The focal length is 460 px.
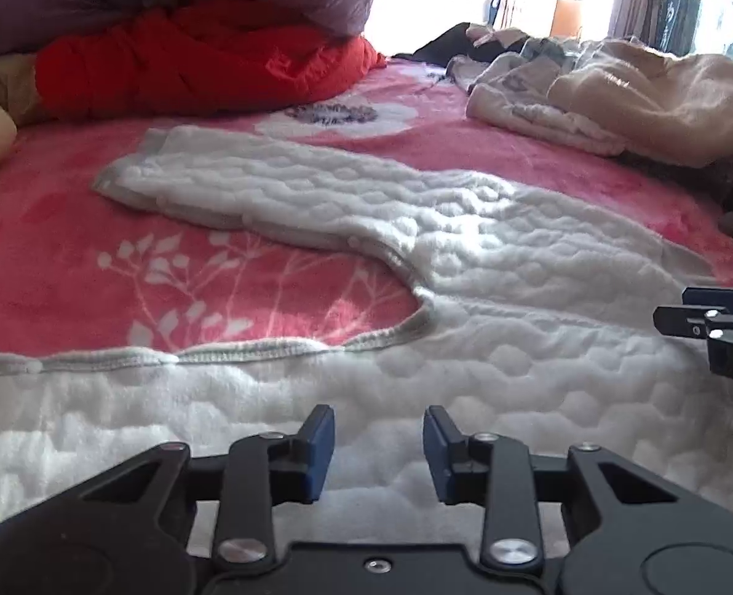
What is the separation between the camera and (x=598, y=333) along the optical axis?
0.750ft

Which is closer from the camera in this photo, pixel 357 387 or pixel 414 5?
pixel 357 387

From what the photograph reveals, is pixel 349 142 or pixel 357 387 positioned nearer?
pixel 357 387

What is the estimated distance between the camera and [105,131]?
0.425 metres

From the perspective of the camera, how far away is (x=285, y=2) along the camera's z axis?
1.654ft

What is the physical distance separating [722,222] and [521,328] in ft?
1.356

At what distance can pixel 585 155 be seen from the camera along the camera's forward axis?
511mm

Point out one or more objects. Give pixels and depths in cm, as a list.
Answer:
- red quilt [209,60]: 46.6 cm
- pink flowered blanket [70,259]: 25.0 cm

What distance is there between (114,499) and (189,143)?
0.346 metres

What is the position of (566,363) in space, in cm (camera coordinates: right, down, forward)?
(9.8, 3.2, 20.8)

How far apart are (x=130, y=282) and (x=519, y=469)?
23.2 centimetres

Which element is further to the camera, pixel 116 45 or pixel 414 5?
pixel 414 5

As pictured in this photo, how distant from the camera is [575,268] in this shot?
26.2 centimetres

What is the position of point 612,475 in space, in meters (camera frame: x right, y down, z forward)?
(0.052, 0.038, 0.082)

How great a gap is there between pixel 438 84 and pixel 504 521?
833 millimetres

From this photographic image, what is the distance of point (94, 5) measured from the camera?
18.47 inches

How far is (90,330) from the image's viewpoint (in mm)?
204

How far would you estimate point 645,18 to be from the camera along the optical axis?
170.2 centimetres
